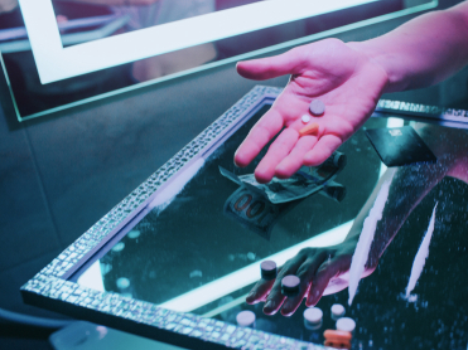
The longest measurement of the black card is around 8.3 cm.
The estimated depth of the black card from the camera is 68.7 cm.
